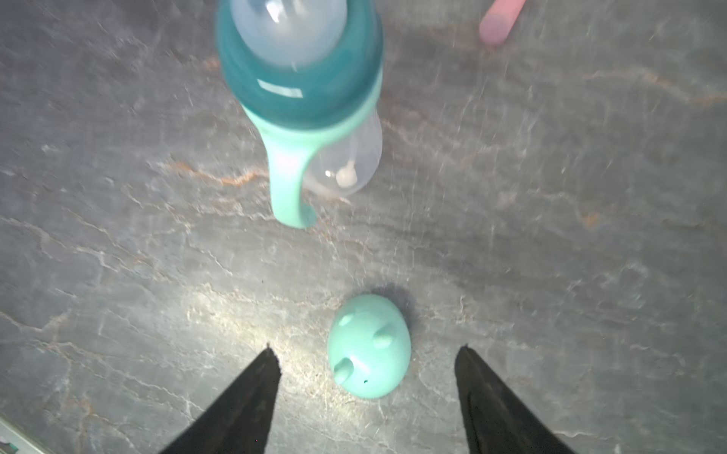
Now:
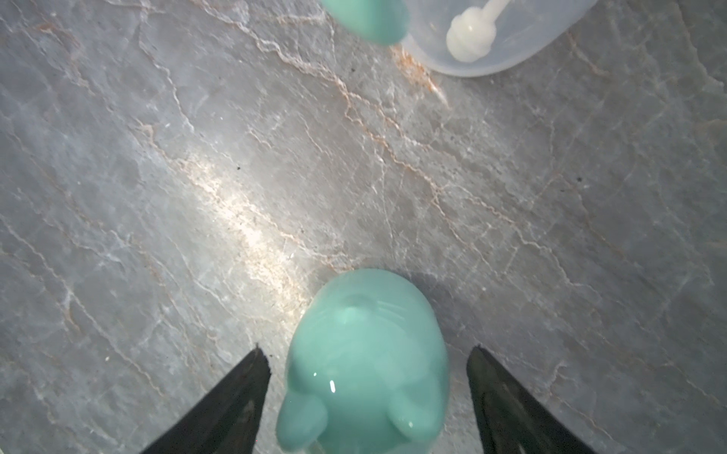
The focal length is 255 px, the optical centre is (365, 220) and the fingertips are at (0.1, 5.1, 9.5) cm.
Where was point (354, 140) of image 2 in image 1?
[315, 240]
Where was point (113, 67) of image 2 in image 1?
[179, 263]
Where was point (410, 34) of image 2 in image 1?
[321, 186]
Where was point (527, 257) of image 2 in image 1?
[419, 254]
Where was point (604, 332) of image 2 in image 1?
[472, 270]
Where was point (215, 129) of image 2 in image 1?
[243, 268]
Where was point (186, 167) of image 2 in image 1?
[234, 295]
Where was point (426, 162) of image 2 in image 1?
[353, 233]
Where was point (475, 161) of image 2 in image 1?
[375, 222]
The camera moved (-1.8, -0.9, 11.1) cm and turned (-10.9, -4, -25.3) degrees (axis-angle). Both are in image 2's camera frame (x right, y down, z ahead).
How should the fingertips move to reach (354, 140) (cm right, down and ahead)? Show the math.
Match in image 1: (315, 240)
Lens distortion: small, but non-square pixels can throw off triangulation
Estimated depth ≈ 12.0 cm
Right of the camera ≈ -0.5 cm
Down from the camera ≈ -3.5 cm
Offset = (right, down, depth) - fingertips = (-0.5, -3.5, 12.0) - (0.1, 5.1, 9.5) = (-0.6, -8.6, 2.5) cm
Is that point where the fingertips would close? no
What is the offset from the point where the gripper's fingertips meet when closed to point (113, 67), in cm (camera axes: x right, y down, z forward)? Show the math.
Match in image 1: (179, 263)
Lens distortion: small
Corrected for the turn = (179, 263) rotated by (10.9, 4, 25.3) degrees = (212, 138)
Shift in x = 212 - 113 = 99 px
Pixels from centre = 212 - 365 = -153 px
Depth = (focal length × move right - pixels from centre × move ahead) / shift = (255 × (-1.8) - (-153) × 11.1) / 99 = (-459 - (-1698.3)) / 99 = 1239.3 / 99 = 12.5 cm
Right of the camera ≈ -12.4 cm
Down from the camera ≈ -7.0 cm
Offset = (right, down, depth) - fingertips = (-12.4, -7.0, 12.5) - (0.1, 5.1, 9.5) = (-12.5, -12.1, 3.0) cm
Is that point where the fingertips would close? no
